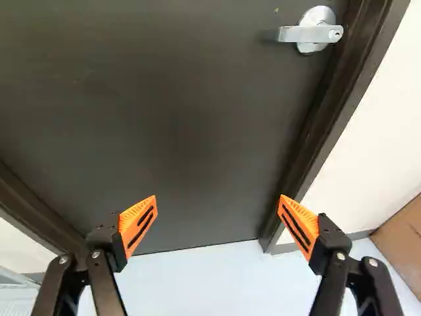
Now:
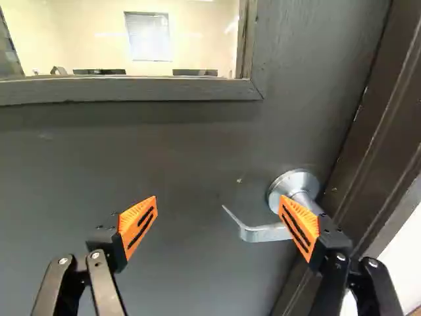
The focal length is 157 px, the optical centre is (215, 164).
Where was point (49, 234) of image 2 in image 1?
[137, 50]
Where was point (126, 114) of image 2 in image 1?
out of view
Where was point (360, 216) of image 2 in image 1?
[363, 38]
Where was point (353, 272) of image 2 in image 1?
on the gripper
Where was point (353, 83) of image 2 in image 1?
out of view
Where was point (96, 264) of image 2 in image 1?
on the gripper
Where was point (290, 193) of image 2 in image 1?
[314, 24]
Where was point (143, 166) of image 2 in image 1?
out of view
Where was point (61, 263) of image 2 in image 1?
on the gripper
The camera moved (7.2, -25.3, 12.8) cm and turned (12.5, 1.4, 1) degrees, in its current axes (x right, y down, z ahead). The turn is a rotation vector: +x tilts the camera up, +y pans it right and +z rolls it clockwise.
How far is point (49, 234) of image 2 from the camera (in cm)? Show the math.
In image 1: (137, 50)
Lens distortion: too large to triangulate
Depth ≈ 22.1 cm
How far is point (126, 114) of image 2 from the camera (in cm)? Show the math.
In image 1: out of view, so can't triangulate
Depth ≈ 16.6 cm
